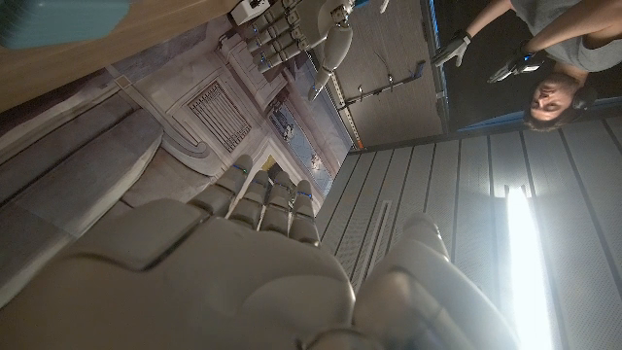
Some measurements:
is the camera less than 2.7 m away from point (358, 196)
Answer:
yes
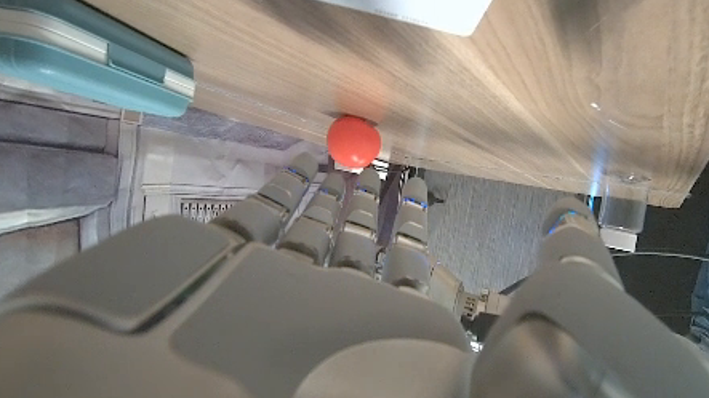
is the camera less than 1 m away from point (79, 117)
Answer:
yes
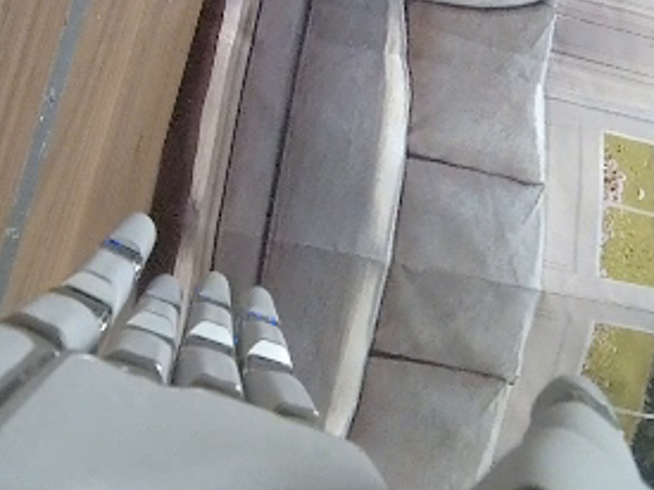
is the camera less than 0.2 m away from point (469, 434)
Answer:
no
